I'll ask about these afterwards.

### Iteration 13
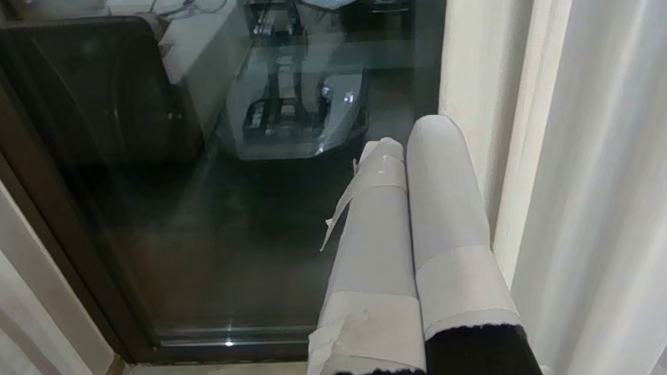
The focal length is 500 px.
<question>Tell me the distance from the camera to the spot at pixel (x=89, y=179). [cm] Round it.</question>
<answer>99 cm</answer>
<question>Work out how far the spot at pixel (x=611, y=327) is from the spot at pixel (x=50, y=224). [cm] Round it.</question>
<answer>110 cm</answer>
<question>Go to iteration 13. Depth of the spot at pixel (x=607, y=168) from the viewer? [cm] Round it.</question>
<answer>74 cm</answer>

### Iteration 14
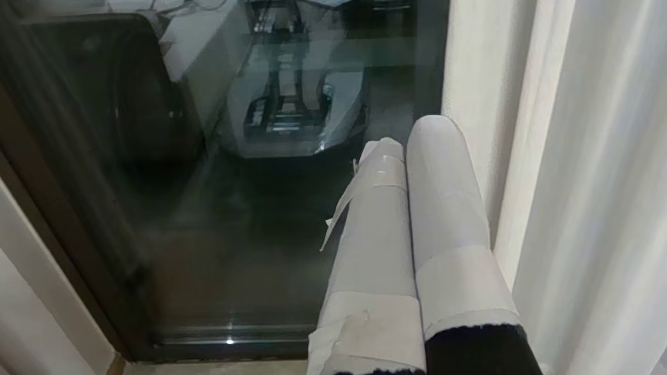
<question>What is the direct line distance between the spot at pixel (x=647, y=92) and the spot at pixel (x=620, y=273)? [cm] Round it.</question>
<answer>31 cm</answer>
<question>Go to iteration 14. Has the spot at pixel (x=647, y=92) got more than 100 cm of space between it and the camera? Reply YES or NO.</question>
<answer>NO</answer>
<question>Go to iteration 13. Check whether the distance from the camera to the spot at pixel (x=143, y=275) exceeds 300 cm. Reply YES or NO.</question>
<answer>NO</answer>
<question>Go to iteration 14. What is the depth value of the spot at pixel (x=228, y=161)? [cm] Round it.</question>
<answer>95 cm</answer>
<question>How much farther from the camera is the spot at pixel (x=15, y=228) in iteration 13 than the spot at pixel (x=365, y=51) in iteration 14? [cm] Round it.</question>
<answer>22 cm</answer>
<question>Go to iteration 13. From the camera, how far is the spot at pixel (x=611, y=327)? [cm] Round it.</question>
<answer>86 cm</answer>
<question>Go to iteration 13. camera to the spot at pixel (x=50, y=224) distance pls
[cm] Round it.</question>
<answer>104 cm</answer>
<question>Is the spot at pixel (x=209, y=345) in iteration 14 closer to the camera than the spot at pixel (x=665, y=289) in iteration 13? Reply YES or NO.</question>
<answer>NO</answer>
